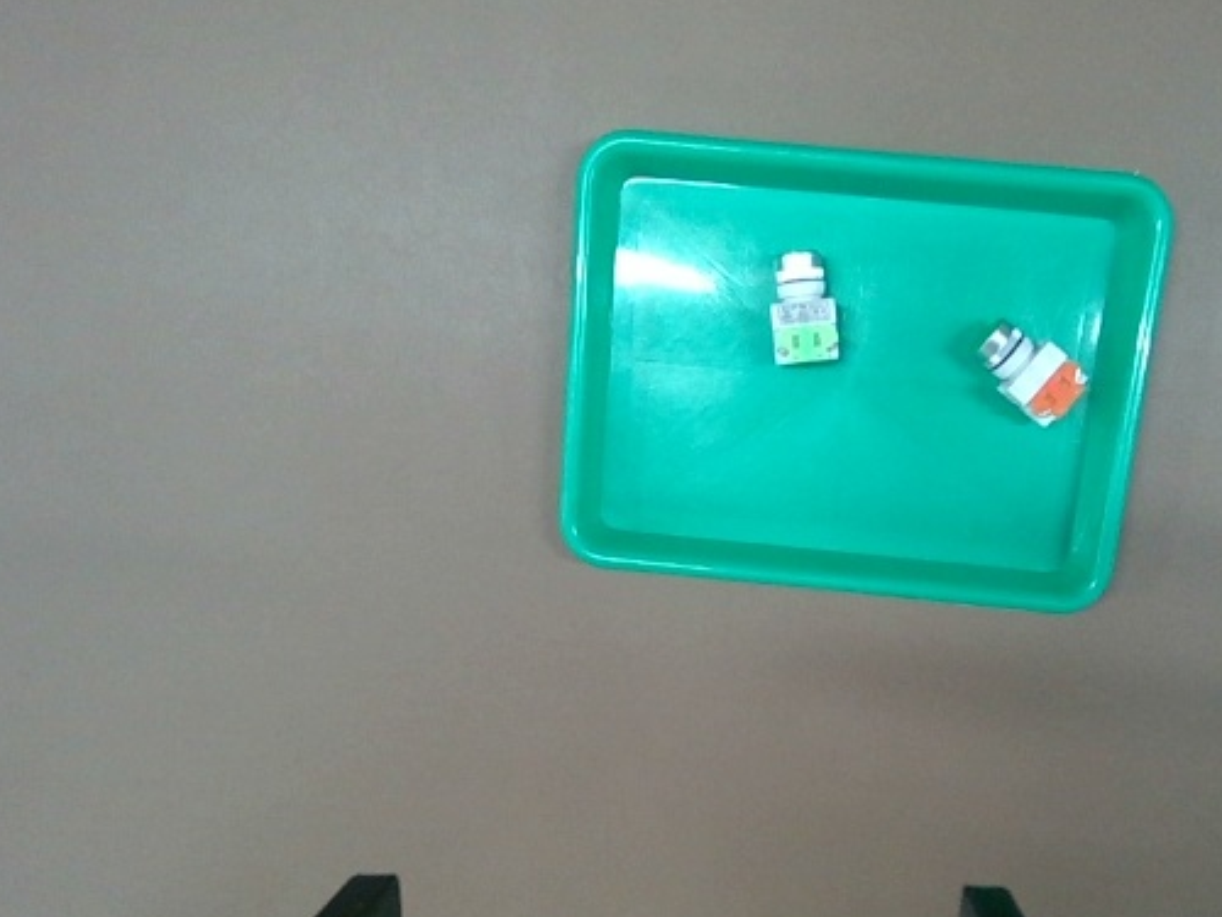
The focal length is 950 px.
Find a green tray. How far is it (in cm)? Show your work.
Pixel: (866, 473)
Edge pixels: (572, 348), (1139, 396)
Size in the image = √((1139 − 572)² + (396 − 348)²) = 569 px
Physical size ≈ 33.5 cm
Depth = focal length × physical size ÷ size in the image = 950 × 33.5 ÷ 569 = 55.9 cm
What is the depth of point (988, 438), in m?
0.583
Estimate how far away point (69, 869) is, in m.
0.683
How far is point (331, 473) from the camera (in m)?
0.608
